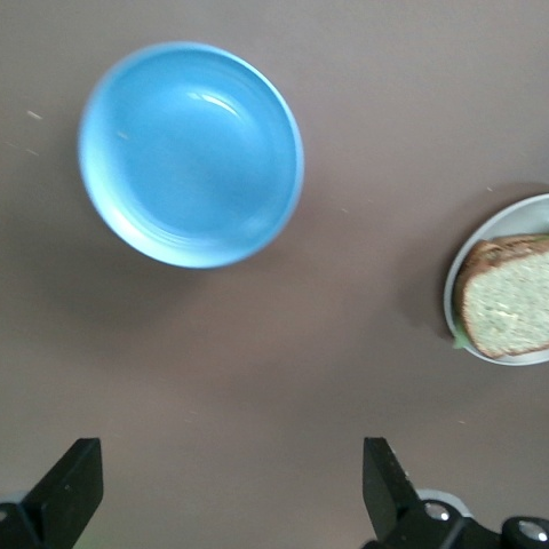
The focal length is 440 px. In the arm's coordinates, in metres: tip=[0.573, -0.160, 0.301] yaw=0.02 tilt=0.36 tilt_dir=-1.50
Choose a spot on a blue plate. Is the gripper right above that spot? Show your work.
Blue plate: at (191, 142)
Where the gripper would land: (244, 211)
Error right in the picture ≈ -0.047 m
Error up in the picture ≈ 0.065 m
Picture right, in the arm's axes = (cos(yaw), sin(yaw)) = (cos(0.02), sin(0.02)) = (1.000, 0.020)
Picture up, in the arm's axes = (-sin(yaw), cos(yaw)) = (-0.020, 1.000)
Move = error right × picture right + error up × picture up = -0.047 × (1.000, 0.020) + 0.065 × (-0.020, 1.000) = (-0.048, 0.064) m
Goal = tip + move = (0.573, -0.160) + (-0.048, 0.064) = (0.525, -0.096) m
Length of the move = √((-0.048)² + 0.064²) = 0.080 m
Lined up (within 0.02 m)? 0.080 ≥ 0.02, so no
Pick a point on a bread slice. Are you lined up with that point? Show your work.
Bread slice: at (531, 292)
Where the gripper would land: (244, 211)
Error right in the picture ≈ 0.273 m
Error up in the picture ≈ -0.070 m
Picture right, in the arm's axes = (cos(yaw), sin(yaw)) = (cos(0.02), sin(0.02)) = (1.000, 0.020)
Picture up, in the arm's axes = (-sin(yaw), cos(yaw)) = (-0.020, 1.000)
Move = error right × picture right + error up × picture up = 0.273 × (1.000, 0.020) + (-0.070) × (-0.020, 1.000) = (0.274, -0.065) m
Goal = tip + move = (0.573, -0.160) + (0.274, -0.065) = (0.847, -0.225) m
Length of the move = √(0.274² + (-0.065)²) = 0.282 m
Lined up (within 0.02 m)? 0.282 ≥ 0.02, so no
